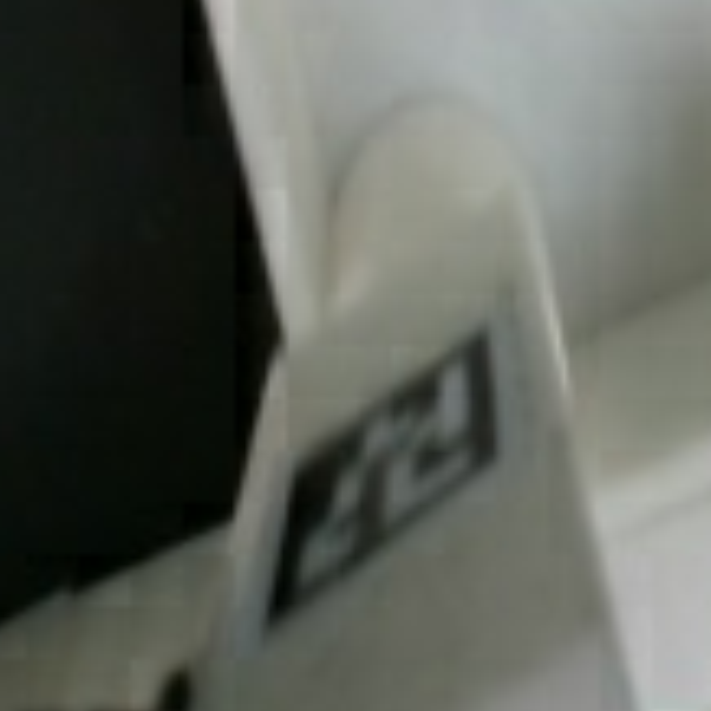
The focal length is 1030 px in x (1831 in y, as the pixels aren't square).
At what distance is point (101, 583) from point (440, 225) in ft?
0.240

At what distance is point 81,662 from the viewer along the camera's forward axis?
0.532 feet

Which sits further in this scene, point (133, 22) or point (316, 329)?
point (133, 22)

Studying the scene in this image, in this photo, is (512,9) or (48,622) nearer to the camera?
(512,9)

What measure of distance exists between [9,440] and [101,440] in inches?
0.52

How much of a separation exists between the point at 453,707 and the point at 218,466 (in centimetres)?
8.7

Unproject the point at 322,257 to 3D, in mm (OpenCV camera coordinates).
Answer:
(-4, -7, 141)

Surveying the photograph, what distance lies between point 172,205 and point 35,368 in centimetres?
2.6

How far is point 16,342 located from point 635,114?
3.68 inches

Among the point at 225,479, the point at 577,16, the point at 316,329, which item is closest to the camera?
the point at 316,329

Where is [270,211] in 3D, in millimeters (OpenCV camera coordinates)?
(-10, -10, 125)

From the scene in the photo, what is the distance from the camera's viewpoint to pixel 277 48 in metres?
0.136

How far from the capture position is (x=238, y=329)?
159 mm

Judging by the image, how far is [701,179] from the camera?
149 millimetres

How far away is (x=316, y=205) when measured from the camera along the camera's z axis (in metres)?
0.143

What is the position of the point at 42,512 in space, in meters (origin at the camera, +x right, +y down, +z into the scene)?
(-0.047, 0.013, 0.169)

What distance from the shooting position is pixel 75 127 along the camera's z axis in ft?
0.501

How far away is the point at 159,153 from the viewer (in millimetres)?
153

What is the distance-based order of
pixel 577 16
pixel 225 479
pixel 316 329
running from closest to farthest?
pixel 316 329 → pixel 577 16 → pixel 225 479

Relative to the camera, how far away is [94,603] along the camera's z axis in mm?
169

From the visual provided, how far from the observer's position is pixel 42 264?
0.520 feet

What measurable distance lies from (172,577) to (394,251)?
54 millimetres

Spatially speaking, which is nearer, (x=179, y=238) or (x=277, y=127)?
(x=277, y=127)
